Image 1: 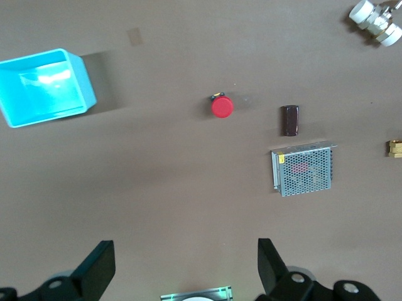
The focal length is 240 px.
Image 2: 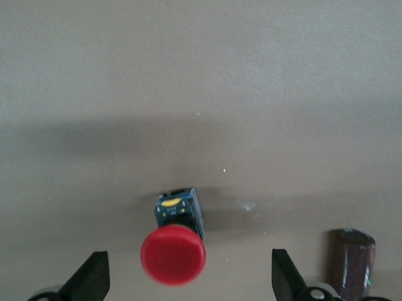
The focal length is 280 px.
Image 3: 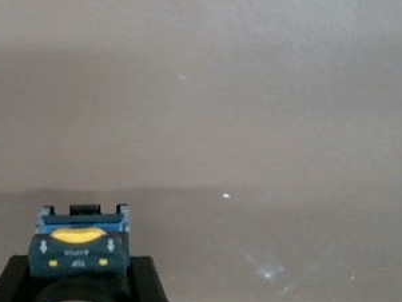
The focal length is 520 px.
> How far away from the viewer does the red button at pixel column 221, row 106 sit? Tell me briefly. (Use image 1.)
The camera is 0.439 metres from the red button at pixel column 221, row 106.
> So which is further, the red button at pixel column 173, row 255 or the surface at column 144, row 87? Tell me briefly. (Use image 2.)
The surface at column 144, row 87 is the more distant one.
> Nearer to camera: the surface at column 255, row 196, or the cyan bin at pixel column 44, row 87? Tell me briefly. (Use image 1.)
Closer: the cyan bin at pixel column 44, row 87
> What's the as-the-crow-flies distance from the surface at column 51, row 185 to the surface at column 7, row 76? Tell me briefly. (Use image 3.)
approx 0.046 metres
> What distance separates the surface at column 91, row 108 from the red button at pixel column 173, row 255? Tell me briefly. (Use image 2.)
0.130 metres
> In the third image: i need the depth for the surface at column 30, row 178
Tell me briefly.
Roughly 0.197 metres.
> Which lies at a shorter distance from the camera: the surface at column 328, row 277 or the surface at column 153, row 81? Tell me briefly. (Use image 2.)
It looks like the surface at column 153, row 81 is nearer.
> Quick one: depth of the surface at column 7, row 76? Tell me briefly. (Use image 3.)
The depth is 0.185 metres.
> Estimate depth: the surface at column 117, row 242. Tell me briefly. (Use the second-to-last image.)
0.246 metres from the camera.
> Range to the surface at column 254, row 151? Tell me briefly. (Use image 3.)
It's 0.211 metres away.
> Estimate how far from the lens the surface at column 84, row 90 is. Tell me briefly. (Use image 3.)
Somewhere near 0.192 metres.
